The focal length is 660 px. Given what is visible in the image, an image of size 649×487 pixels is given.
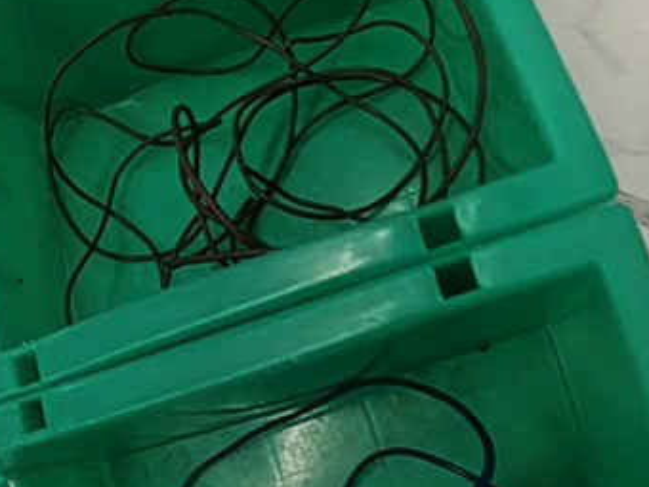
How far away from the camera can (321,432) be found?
0.614 feet

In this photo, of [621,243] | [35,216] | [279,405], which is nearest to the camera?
[621,243]

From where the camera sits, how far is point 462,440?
0.585 feet

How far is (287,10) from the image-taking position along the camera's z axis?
0.659ft

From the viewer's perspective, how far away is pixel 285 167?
209 millimetres

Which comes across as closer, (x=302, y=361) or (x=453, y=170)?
(x=302, y=361)

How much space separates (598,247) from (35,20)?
167mm

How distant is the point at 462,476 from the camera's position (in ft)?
0.58

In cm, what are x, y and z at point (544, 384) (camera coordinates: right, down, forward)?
(6.2, 4.0, 17.6)

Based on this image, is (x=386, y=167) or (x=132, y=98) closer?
(x=386, y=167)

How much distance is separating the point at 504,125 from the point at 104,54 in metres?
0.13

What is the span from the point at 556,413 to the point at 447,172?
0.252 ft

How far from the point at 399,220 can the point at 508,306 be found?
0.093ft

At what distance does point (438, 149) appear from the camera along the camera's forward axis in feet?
0.66

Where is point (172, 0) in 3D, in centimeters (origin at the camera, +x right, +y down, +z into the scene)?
(-4.7, -7.3, 18.9)

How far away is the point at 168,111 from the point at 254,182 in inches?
1.81

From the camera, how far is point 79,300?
214 mm

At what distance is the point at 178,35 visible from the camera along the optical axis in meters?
0.21

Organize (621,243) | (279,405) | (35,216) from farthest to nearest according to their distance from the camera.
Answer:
(35,216)
(279,405)
(621,243)

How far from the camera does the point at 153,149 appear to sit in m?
0.22

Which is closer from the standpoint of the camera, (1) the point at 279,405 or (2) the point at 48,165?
(1) the point at 279,405

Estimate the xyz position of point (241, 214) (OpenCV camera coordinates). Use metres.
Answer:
(-0.026, -0.009, 0.206)
